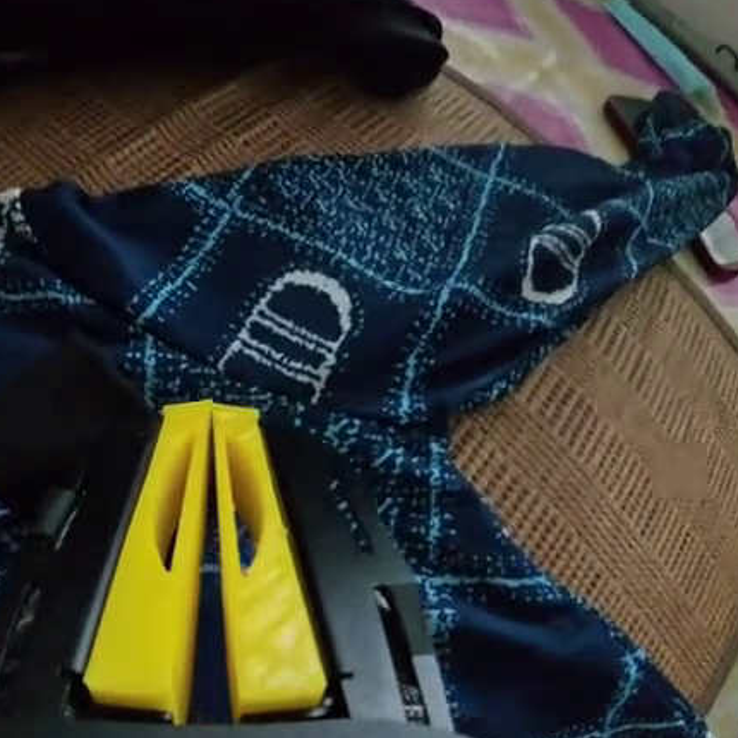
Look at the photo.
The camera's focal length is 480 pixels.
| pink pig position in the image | no pink pig visible |
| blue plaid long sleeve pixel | (x=350, y=320) |
